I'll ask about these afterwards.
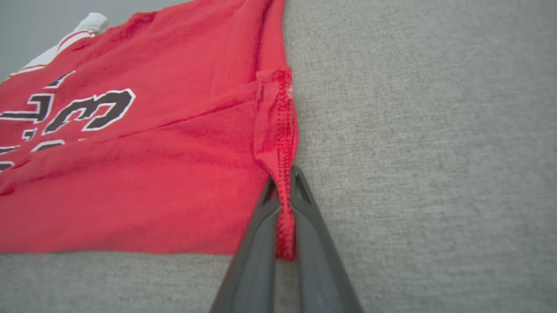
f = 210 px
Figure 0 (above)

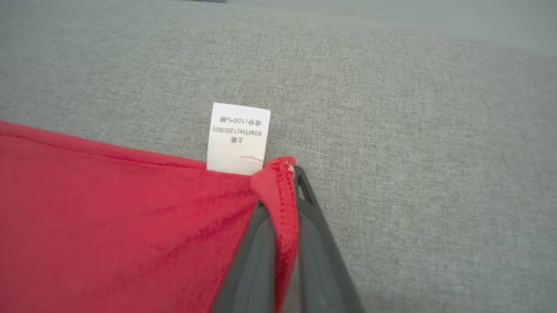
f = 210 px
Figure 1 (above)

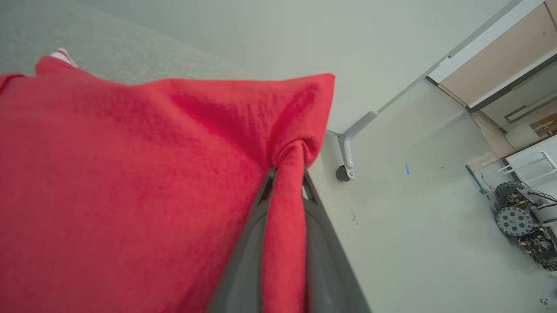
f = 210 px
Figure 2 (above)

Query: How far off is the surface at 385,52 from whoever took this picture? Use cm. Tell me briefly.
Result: Maybe 64.3 centimeters.
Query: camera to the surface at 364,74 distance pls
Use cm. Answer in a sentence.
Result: It's about 70.9 centimeters away.
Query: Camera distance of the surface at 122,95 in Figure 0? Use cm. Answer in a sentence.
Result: I'd estimate 16.1 centimeters.
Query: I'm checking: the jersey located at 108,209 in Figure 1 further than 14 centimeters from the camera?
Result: no
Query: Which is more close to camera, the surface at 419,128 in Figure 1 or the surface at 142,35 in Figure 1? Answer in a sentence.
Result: The nearer one is the surface at 419,128 in Figure 1.
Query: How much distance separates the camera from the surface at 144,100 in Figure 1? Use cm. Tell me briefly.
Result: Close to 13.1 centimeters.
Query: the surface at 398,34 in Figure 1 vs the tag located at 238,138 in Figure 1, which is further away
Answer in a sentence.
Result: That would be the surface at 398,34 in Figure 1.
